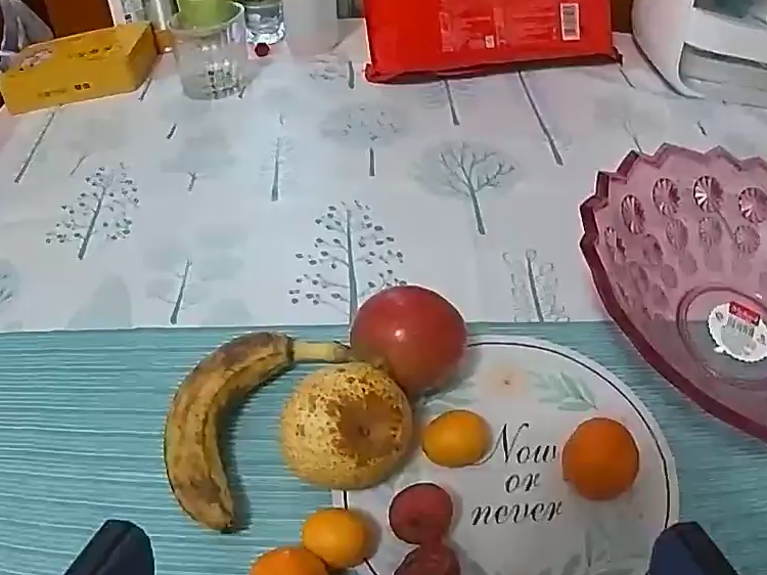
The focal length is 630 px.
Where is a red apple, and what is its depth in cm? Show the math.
Position in the image: (409, 337)
Edge pixels: (366, 301), (457, 369)
Size in the image = sqrt((457 - 366)^2 + (369 - 301)^2) = 114 px
True size ≈ 6.5 cm
Depth = focal length * true size / size in the image = 630 * 6.5 / 114 = 35.9 cm
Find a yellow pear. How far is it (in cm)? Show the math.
Position in the image: (348, 426)
Edge pixels: (280, 439), (413, 415)
Size in the image = sqrt((413 - 280)^2 + (439 - 415)^2) = 135 px
True size ≈ 7.2 cm
Depth = focal length * true size / size in the image = 630 * 7.2 / 135 = 33.6 cm
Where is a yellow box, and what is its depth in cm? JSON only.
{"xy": [77, 65], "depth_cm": 59.8}
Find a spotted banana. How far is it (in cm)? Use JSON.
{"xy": [205, 429], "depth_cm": 34.4}
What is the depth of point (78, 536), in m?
0.33
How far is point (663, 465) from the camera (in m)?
0.36
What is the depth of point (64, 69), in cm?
59.9
